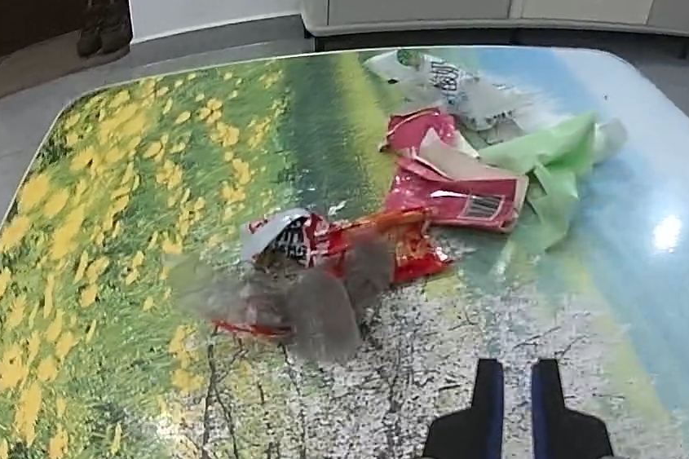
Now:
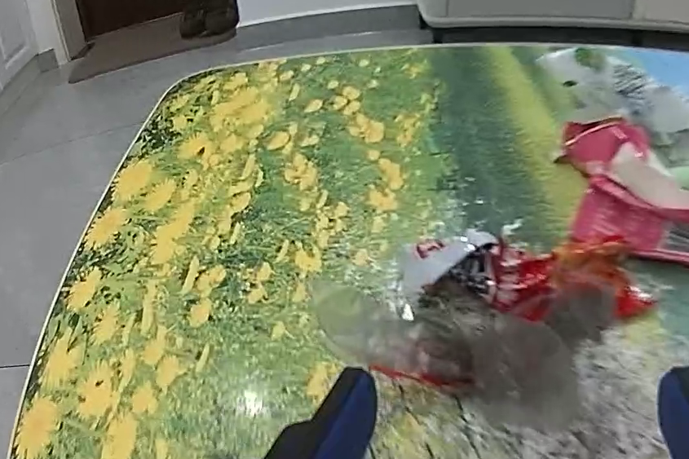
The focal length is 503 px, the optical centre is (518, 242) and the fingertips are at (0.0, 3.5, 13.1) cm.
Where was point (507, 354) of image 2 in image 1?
[313, 305]
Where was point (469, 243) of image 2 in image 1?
[287, 218]
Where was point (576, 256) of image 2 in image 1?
[378, 224]
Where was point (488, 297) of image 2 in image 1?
[306, 263]
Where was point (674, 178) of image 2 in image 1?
[480, 155]
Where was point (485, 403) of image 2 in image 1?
[301, 347]
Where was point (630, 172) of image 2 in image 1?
[436, 153]
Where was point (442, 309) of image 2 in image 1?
[271, 275]
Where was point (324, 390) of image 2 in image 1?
[182, 346]
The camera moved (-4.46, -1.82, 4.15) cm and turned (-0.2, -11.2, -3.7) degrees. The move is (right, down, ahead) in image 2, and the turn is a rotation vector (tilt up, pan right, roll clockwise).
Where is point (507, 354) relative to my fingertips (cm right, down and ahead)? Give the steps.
In image 1: (313, 305)
Lens distortion: too large to triangulate
Estimated depth ~ 19.5 cm
Right of the camera = (x - centre x) * depth / focal length = (507 - 518) * 19.5 / 503 = -0.4 cm
Down from the camera = (y - centre y) * depth / focal length = (354 - 242) * 19.5 / 503 = 4.3 cm
From the fingertips = (right, down, depth) - fingertips = (-0.4, 4.3, 19.5) - (0.0, 3.5, 13.1) = (-0.4, 0.8, 6.4) cm
Between the fingers? no
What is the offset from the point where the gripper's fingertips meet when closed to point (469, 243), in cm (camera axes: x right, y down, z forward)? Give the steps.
In image 1: (287, 218)
Lens distortion: too large to triangulate
Estimated depth ~ 19.7 cm
Right of the camera = (x - centre x) * depth / focal length = (469 - 518) * 19.7 / 503 = -1.9 cm
Down from the camera = (y - centre y) * depth / focal length = (243 - 242) * 19.7 / 503 = 0.0 cm
From the fingertips = (right, down, depth) - fingertips = (-1.9, 0.0, 19.7) - (0.0, 3.5, 13.1) = (-1.9, -3.5, 6.6) cm
Between the fingers? no
